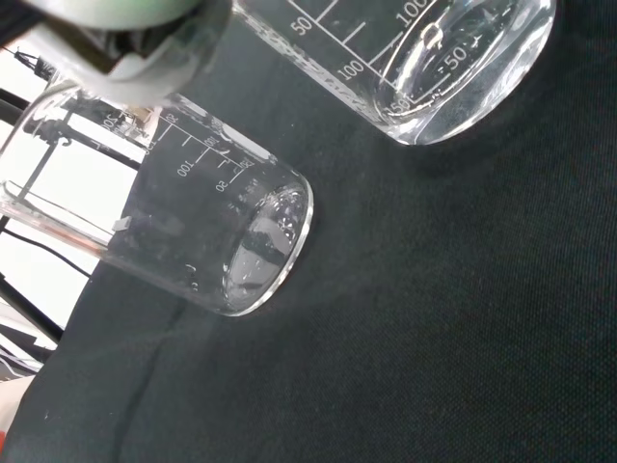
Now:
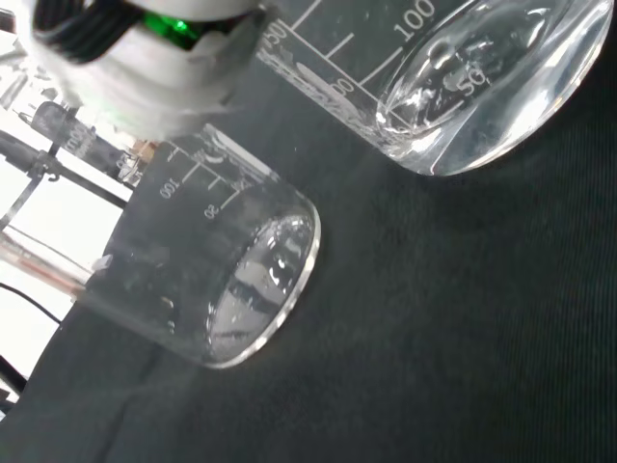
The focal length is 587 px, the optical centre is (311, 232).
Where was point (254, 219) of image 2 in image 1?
[257, 194]
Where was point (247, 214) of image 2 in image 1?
[251, 189]
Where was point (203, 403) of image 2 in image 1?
[223, 344]
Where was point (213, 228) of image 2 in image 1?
[222, 201]
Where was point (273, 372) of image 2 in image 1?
[277, 319]
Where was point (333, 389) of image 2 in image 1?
[322, 331]
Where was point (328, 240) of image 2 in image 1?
[321, 210]
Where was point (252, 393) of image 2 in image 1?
[261, 335]
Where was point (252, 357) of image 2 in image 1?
[260, 307]
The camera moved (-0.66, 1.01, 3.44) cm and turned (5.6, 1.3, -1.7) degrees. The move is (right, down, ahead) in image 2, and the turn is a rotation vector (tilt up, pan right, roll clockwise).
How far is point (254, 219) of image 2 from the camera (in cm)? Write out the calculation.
Same point in image 1: (257, 194)
Lens distortion: small
Corrected for the turn = (257, 194) rotated by (-5.6, -1.3, 1.7) degrees = (244, 250)
Parallax in y = 250 - 219 = 31 px
Pixels from centre = 250 - 232 = 18 px
Depth = (focal length × move down - pixels from centre × move ahead) / parallax = (587 × 1.01 - 18 × 3.44) / 31 = (592.87 - 61.92) / 31 = 530.95 / 31 = 17.1 cm
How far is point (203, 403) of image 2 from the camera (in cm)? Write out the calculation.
Same point in image 1: (223, 344)
Lens distortion: small
Corrected for the turn = (223, 344) rotated by (-5.6, -1.3, 1.7) degrees = (203, 402)
Parallax in y = 402 - 403 = -1 px, too small to triangulate
Estimated depth ≈ 17.8 cm
